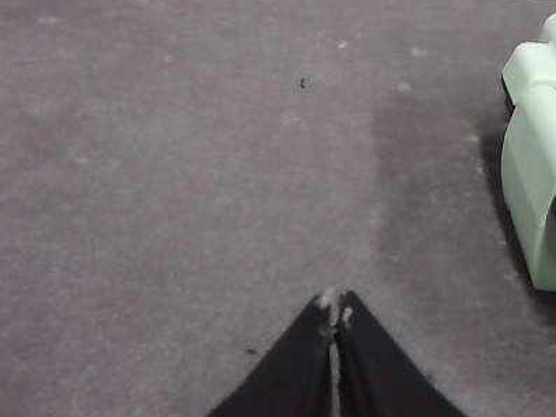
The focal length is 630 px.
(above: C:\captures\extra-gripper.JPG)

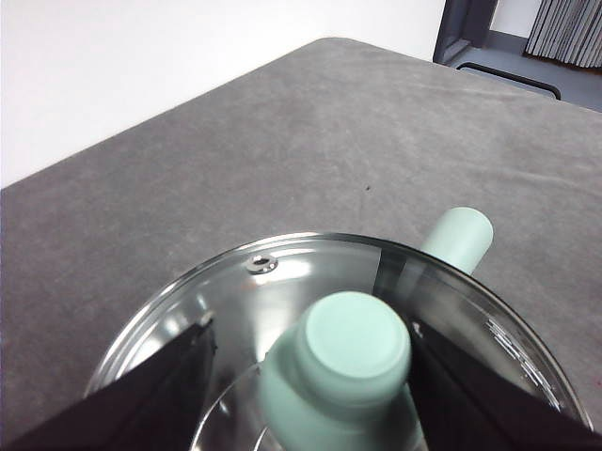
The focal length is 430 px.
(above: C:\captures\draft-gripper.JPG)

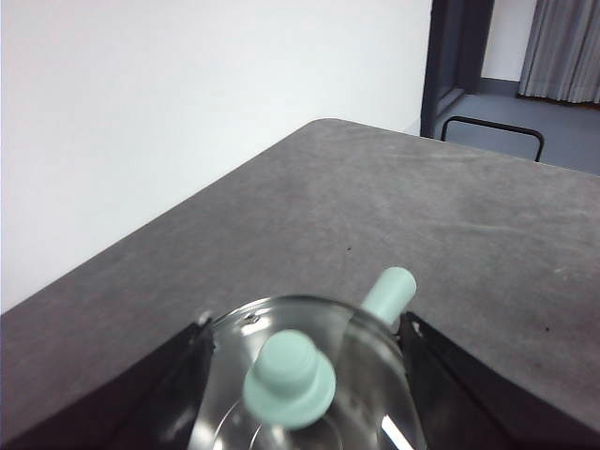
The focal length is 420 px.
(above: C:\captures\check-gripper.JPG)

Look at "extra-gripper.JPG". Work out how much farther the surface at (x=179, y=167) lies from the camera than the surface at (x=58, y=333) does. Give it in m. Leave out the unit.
0.095
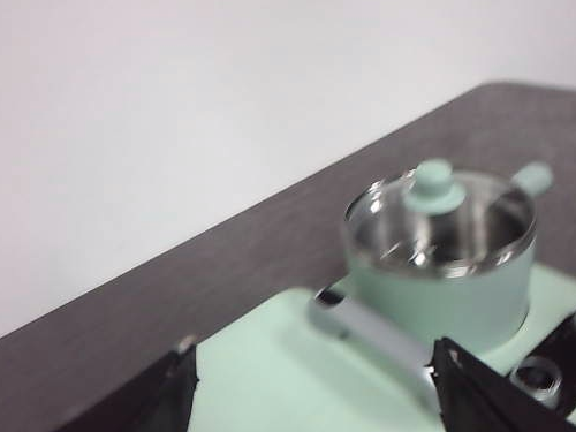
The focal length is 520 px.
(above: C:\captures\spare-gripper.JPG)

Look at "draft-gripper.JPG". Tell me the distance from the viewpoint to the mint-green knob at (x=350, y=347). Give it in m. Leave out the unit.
0.106
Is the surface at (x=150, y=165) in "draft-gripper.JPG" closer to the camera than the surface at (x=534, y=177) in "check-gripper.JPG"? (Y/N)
Y
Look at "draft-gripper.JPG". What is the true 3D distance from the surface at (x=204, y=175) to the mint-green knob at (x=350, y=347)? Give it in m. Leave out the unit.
0.384
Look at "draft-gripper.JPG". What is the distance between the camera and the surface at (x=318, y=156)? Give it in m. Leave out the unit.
0.500
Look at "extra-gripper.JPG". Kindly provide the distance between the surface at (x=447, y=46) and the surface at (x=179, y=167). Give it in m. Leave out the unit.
0.281
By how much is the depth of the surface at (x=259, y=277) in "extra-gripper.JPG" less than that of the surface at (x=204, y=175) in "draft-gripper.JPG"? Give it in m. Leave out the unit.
0.166
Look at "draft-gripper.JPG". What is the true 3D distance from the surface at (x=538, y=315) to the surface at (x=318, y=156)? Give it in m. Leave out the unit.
0.277
